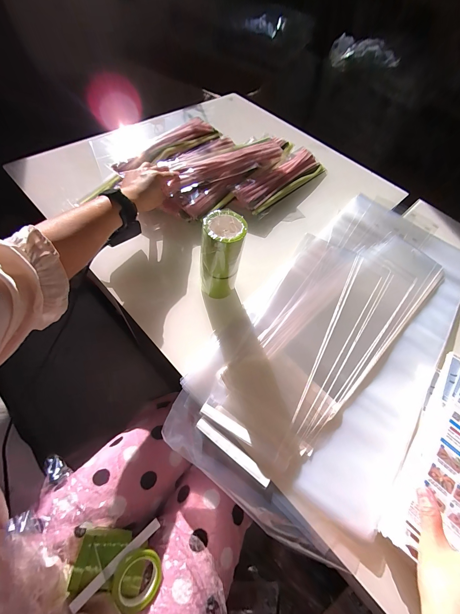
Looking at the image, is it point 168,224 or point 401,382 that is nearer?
point 401,382

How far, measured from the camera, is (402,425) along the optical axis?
383 millimetres

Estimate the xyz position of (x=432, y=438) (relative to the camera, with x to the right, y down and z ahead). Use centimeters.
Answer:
(27.4, 17.8, 34.9)

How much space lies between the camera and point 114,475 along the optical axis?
0.407 meters

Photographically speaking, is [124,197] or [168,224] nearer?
[124,197]

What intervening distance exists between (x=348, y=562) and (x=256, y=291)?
0.388 meters

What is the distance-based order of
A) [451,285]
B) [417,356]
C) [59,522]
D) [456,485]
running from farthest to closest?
1. [451,285]
2. [417,356]
3. [59,522]
4. [456,485]

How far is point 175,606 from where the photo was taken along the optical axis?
32.8 centimetres

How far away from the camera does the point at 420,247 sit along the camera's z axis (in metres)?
0.591

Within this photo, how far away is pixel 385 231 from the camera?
60.7cm

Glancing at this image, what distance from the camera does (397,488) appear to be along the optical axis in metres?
0.335

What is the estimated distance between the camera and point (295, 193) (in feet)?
2.149

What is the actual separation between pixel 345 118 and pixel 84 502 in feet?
6.119

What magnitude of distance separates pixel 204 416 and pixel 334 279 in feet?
1.147

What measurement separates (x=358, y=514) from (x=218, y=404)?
0.726 ft

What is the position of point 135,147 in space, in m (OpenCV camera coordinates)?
(-0.315, -0.531, 0.861)

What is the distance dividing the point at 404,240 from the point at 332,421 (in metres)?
0.466

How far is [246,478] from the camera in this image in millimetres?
340

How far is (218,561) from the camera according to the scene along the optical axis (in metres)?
0.360

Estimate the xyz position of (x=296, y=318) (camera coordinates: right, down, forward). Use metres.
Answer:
(0.116, 0.020, 0.454)

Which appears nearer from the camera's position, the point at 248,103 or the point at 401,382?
the point at 401,382

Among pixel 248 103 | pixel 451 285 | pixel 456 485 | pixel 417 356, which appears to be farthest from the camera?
pixel 248 103

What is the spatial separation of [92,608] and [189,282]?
1.513 feet
